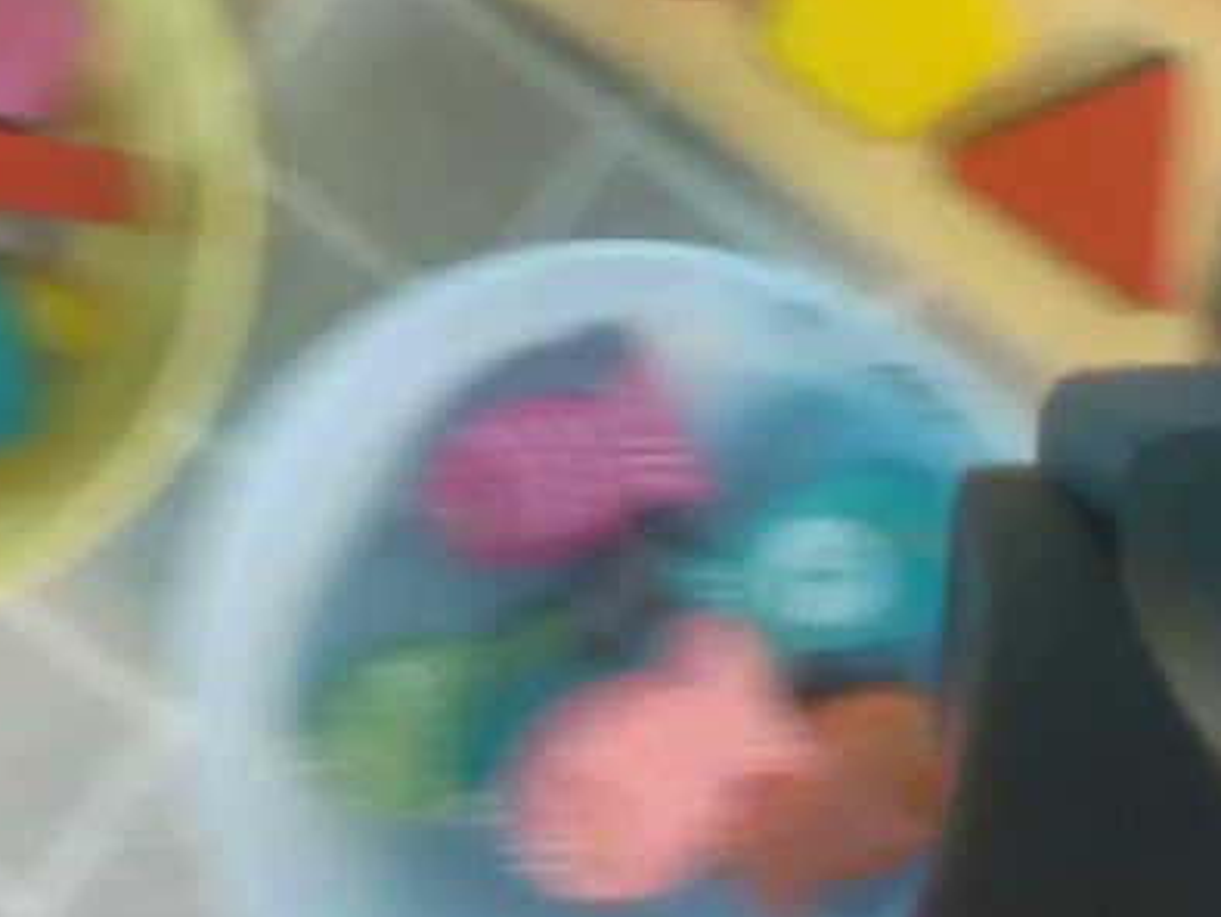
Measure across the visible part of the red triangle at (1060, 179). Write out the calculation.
Actual span ≈ 3.1 cm
Opposite edges: (958, 176), (1175, 183)
Span in pixels = sqrt((1175 - 958)^2 + (183 - 176)^2) = 217 px
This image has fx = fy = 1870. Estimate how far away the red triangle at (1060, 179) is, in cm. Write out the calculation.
Distance from the camera = focal length * actual span / span in pixels = 1870 * 3.1 / 217 = 26.7 cm
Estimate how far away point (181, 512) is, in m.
0.290
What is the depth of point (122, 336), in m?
0.280
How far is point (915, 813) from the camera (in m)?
0.265
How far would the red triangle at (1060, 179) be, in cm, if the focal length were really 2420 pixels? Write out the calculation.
Distance from the camera = focal length * actual span / span in pixels = 2420 * 3.1 / 217 = 34.6 cm
